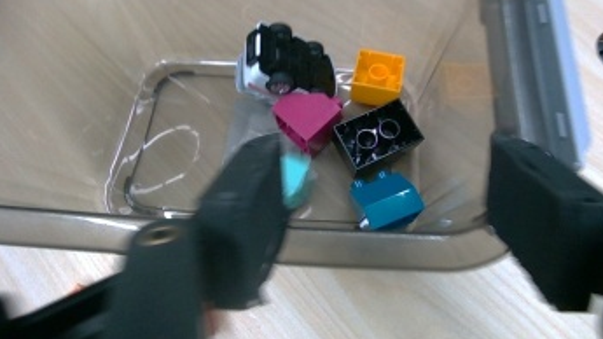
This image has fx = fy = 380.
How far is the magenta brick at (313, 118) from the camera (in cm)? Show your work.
True size ~ 3.7 cm
Edges: (289, 94), (331, 136)
Size in the image = sqrt((331 - 289)**2 + (136 - 94)**2) = 59 px
Distance = focal length * true size / size in the image = 380 * 3.7 / 59 = 23.8 cm
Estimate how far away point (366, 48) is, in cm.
29.0
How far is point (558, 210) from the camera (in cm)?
6.9
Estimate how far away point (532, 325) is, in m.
0.218
